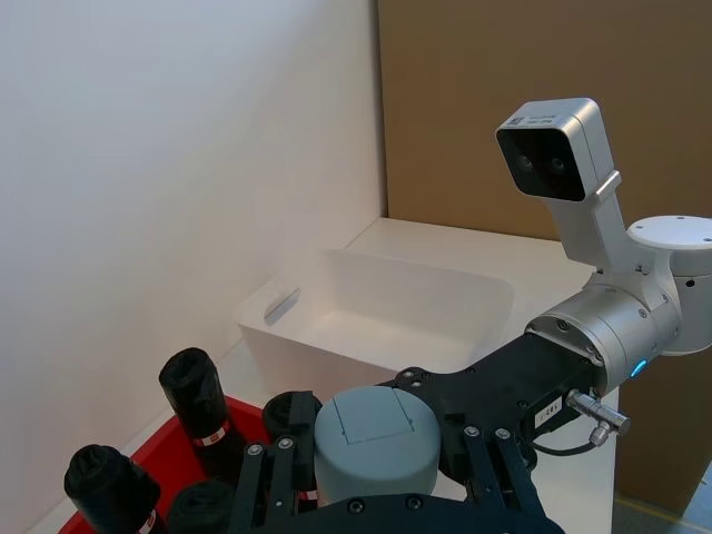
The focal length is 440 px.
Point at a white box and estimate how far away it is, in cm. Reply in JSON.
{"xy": [345, 319], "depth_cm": 66.8}
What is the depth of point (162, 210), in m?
0.506
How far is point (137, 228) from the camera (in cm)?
48.1
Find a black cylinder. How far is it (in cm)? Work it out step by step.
Pixel: (112, 492)
Edge pixels: (65, 488), (159, 488)
Apparent size = 159 - 65 = 94 px
True size ≈ 6.3 cm
Depth = focal length × true size / apparent size = 440 × 6.3 / 94 = 29.5 cm
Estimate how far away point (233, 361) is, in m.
0.629
